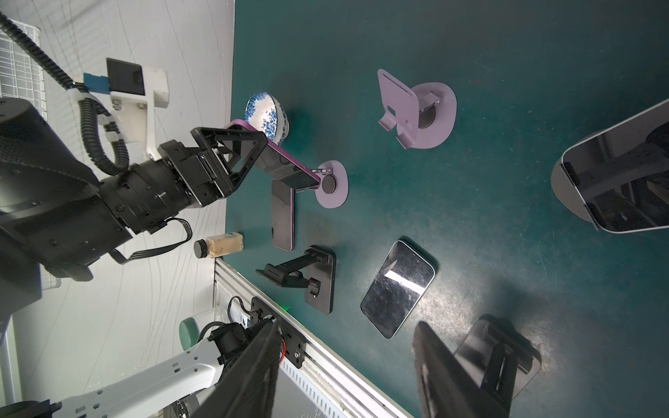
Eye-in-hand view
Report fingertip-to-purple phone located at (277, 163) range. The gap is 28.4 cm.
